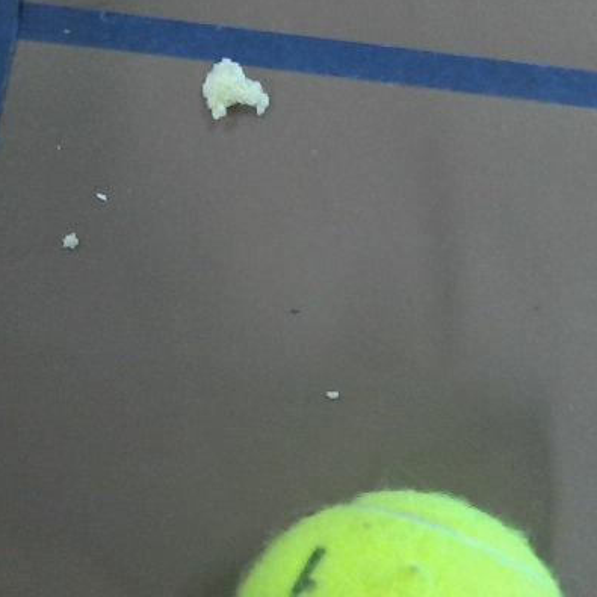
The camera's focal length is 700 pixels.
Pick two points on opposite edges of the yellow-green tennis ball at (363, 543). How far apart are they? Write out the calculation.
Physical size ~ 5.7 cm
Opposite edges: (271, 543), (528, 543)
Size in the image = 528 - 271 = 257 px
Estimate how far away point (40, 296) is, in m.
0.171
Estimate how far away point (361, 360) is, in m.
0.170
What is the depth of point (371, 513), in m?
0.146
